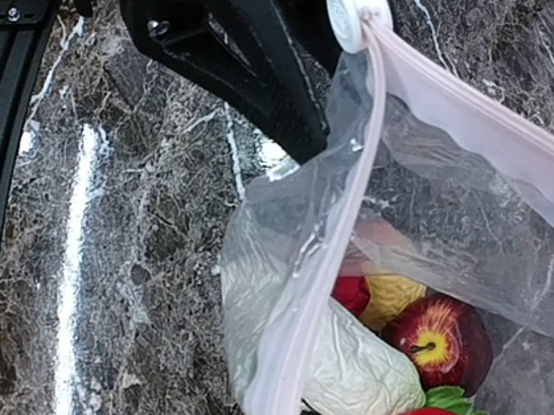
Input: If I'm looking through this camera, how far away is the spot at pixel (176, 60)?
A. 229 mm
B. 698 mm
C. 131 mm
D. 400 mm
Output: C.
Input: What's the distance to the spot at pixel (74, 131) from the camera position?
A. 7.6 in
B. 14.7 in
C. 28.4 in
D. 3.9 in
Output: B.
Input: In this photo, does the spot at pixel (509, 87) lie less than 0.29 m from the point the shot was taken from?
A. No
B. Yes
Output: A.
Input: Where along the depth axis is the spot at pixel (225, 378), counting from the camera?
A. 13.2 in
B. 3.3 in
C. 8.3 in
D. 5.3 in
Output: A.
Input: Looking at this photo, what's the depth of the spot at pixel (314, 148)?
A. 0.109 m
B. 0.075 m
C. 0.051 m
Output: A.
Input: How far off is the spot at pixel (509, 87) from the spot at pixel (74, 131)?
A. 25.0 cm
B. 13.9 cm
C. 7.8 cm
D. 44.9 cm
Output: D.
